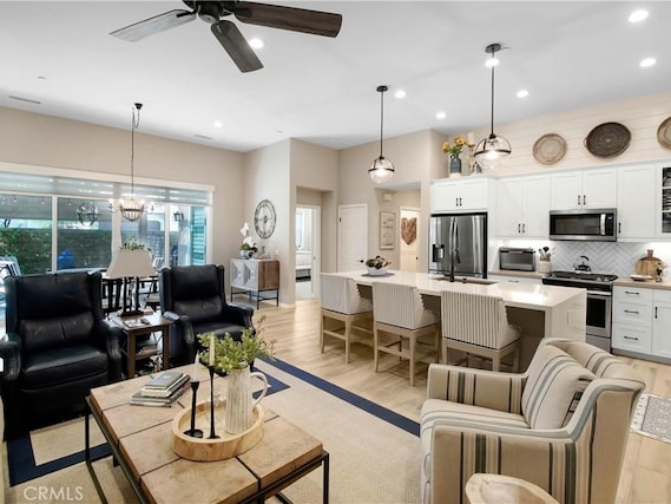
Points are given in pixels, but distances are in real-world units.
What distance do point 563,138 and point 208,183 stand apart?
642 cm

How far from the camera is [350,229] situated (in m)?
7.53

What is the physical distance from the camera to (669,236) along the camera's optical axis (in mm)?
4254

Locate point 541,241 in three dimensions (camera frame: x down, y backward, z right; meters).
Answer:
(-0.16, -5.39, 3.12)

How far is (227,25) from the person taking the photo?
2.28m

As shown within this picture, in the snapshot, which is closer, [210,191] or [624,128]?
[624,128]

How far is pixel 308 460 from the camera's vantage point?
1607 millimetres

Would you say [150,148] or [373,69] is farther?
[150,148]

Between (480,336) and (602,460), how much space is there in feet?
5.03

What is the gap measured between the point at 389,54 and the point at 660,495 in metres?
3.94

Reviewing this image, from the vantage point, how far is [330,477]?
2113 millimetres

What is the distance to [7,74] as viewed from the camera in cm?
410

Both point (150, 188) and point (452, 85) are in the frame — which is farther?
point (150, 188)

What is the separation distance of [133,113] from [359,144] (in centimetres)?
403

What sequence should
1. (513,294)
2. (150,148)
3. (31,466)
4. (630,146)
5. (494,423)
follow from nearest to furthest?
(494,423) < (31,466) < (513,294) < (630,146) < (150,148)

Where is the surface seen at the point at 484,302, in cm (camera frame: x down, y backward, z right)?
(40, -283, 118)

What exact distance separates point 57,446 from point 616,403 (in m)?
3.17

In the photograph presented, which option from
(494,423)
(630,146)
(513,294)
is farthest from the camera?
(630,146)

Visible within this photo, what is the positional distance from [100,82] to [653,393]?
6.82 meters

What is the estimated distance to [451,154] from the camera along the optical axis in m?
5.91

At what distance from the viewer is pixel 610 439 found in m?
1.35

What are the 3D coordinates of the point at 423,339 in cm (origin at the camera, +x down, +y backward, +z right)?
(104, -422, 105)

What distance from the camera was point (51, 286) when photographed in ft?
10.1
